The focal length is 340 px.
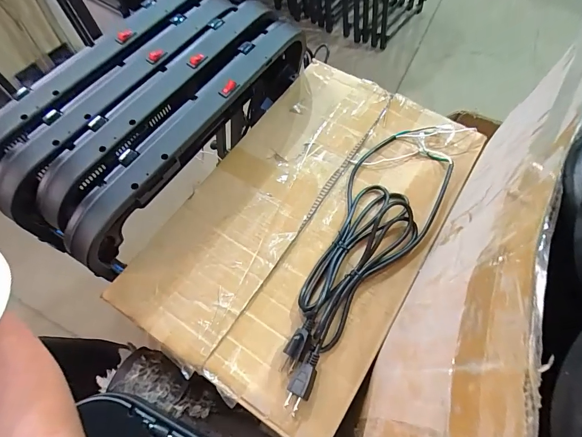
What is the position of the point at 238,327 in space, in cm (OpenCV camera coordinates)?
(-6.8, 14.0, 44.0)

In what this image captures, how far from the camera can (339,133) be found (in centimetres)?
57.2

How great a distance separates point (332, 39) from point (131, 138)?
6.076 ft

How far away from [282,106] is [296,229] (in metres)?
0.230

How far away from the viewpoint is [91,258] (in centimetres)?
41.5

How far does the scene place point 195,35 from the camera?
517 mm

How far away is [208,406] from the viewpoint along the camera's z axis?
46.5cm

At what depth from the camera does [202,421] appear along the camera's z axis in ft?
1.481

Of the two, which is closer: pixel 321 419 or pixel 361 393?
pixel 321 419

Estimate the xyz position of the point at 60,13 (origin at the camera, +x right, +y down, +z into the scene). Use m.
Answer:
(-1.274, -1.133, 1.880)

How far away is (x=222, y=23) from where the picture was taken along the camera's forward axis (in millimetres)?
523

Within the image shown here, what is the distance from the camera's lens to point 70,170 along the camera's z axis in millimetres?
433

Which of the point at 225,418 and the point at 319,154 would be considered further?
the point at 319,154

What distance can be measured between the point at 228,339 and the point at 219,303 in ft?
0.156

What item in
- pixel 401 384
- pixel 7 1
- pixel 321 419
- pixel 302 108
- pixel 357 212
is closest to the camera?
pixel 401 384

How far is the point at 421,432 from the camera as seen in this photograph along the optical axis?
242 millimetres

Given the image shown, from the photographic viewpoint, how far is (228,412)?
465 mm

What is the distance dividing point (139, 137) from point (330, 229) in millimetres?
287

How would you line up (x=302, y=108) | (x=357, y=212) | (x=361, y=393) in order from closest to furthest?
(x=361, y=393)
(x=357, y=212)
(x=302, y=108)

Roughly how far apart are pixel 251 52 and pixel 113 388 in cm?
51.0

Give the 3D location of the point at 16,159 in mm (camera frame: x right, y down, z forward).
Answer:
(-347, -74, 430)

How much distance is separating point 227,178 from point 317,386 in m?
0.324

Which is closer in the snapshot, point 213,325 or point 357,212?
point 213,325
